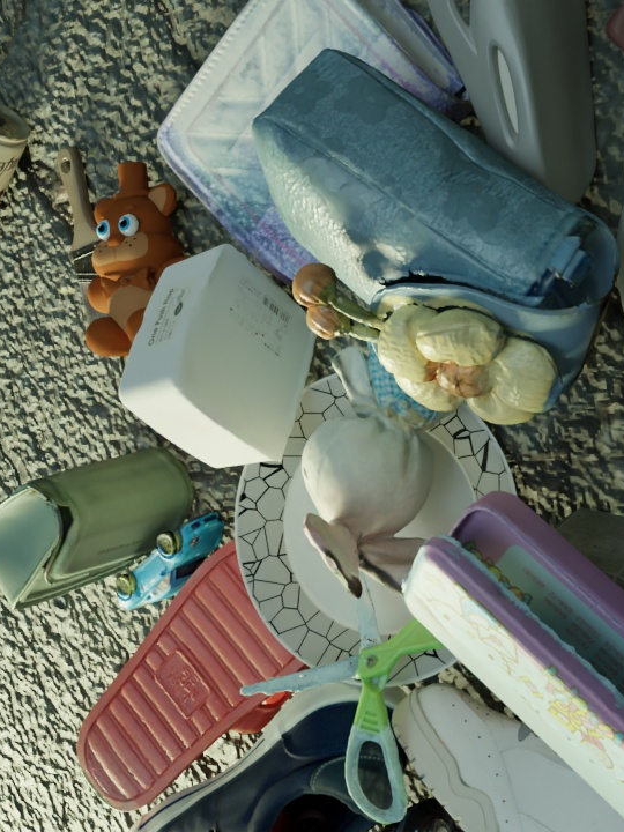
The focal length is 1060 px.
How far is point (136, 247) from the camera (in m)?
0.672
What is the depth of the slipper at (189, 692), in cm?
71.8
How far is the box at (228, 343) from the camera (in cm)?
64.5
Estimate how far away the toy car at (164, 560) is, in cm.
73.7
